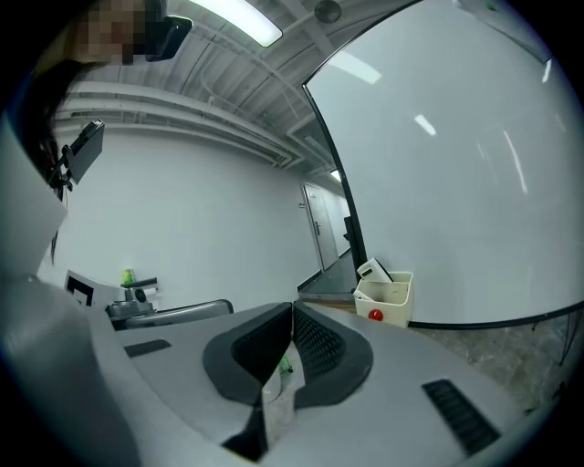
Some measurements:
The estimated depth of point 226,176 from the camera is 1654 mm.
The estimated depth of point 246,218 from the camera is 1759 mm.
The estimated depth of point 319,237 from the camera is 3072 mm.
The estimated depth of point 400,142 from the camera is 230 mm.
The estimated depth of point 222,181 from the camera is 1591 mm.
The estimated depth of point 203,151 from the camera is 1452 mm.
